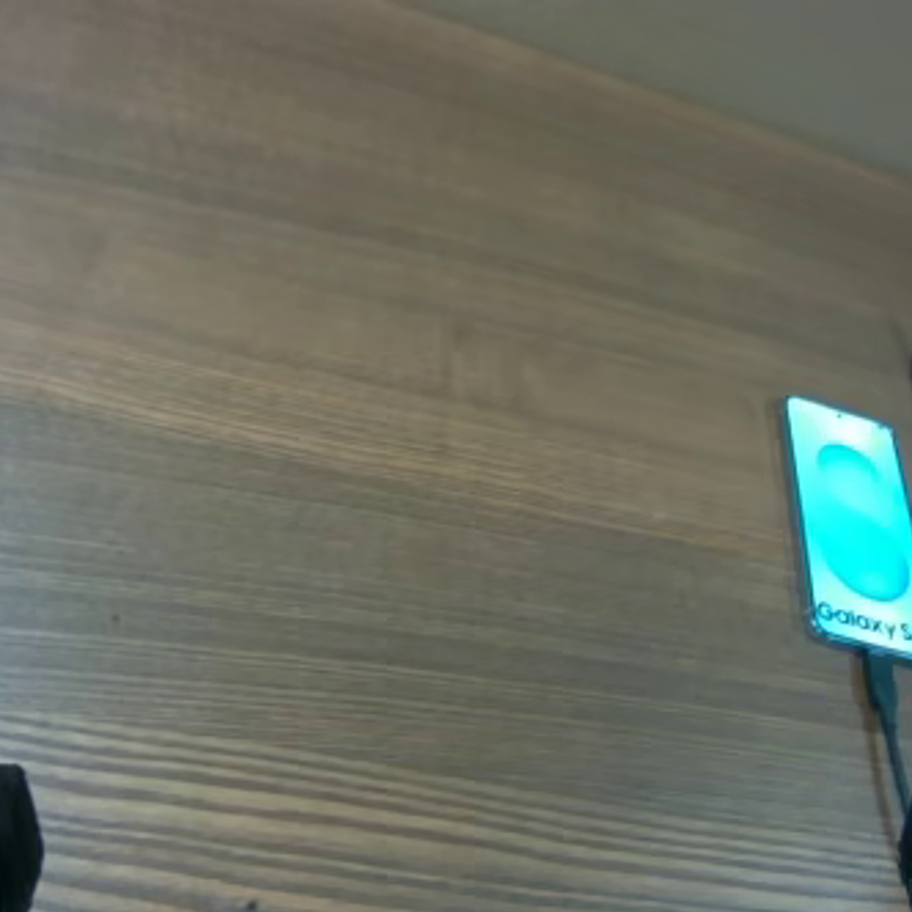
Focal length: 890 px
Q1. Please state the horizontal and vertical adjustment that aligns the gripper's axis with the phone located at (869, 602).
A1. right: 18.5 cm / down: 15.8 cm

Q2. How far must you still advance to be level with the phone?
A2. 28.5 cm

